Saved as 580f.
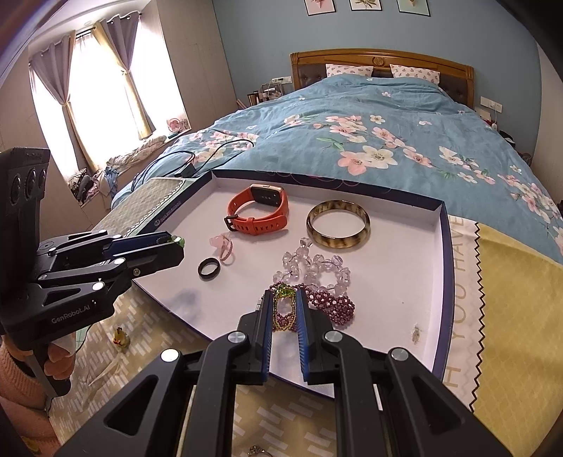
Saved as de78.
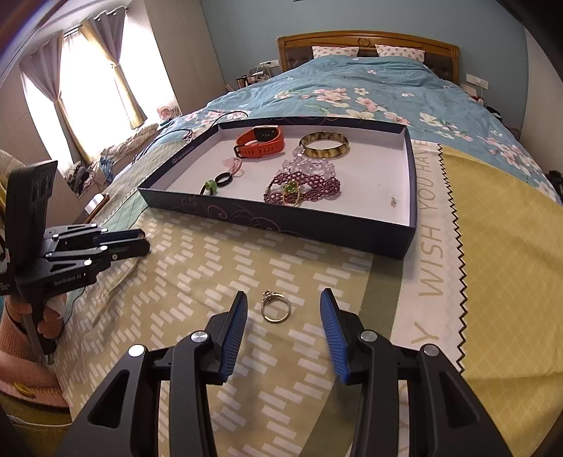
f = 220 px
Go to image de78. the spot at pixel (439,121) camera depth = 20.1 inches
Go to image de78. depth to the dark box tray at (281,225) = 6.3 inches
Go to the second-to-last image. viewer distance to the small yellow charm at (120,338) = 5.6 inches
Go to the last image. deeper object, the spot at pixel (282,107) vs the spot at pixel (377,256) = the spot at pixel (282,107)
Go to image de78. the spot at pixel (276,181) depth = 7.9 inches
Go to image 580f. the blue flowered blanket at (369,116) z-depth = 25.6 inches
